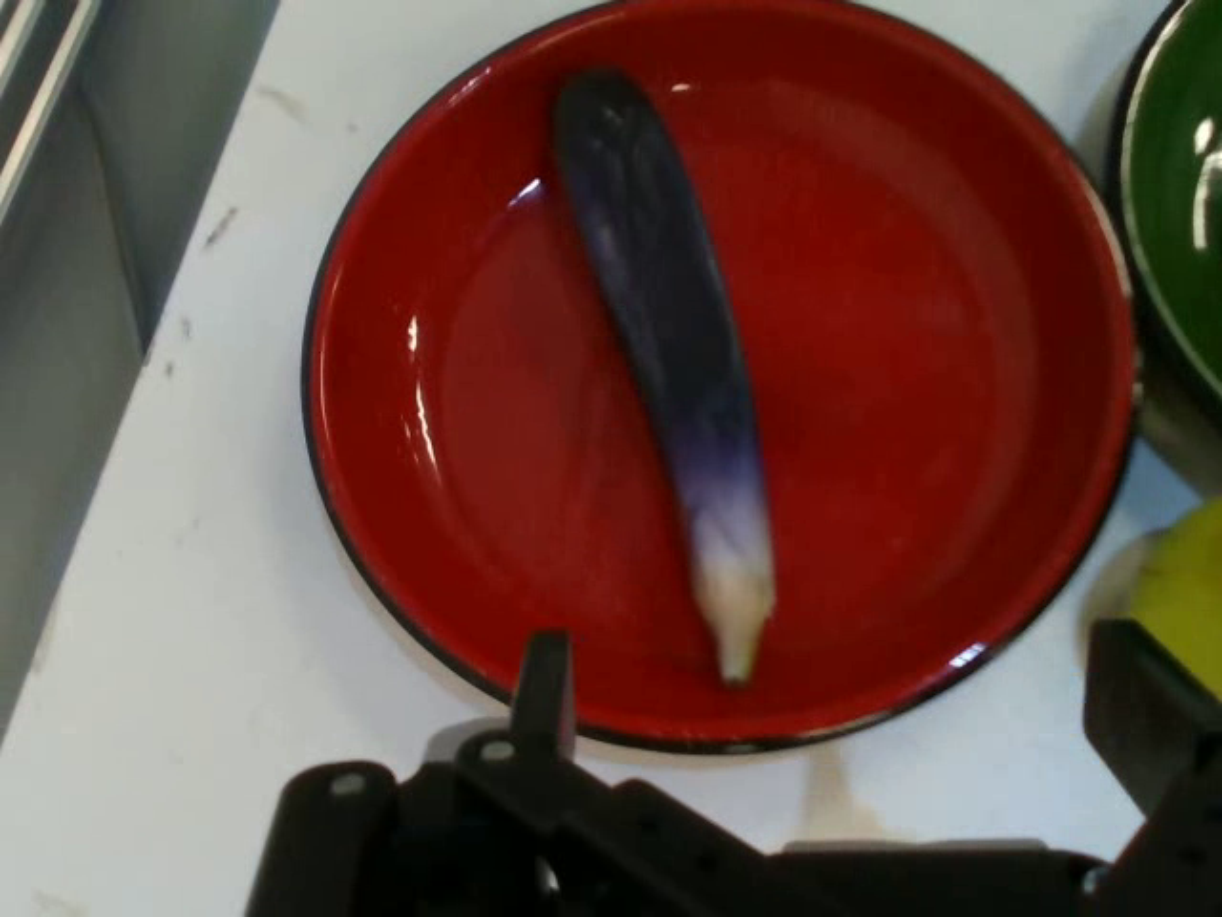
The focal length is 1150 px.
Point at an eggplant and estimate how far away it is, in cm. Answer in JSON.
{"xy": [669, 344], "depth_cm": 33.9}
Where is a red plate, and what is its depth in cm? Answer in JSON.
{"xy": [917, 287], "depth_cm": 37.2}
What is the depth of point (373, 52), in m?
0.434
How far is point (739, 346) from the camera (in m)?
0.342
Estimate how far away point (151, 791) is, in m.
0.355
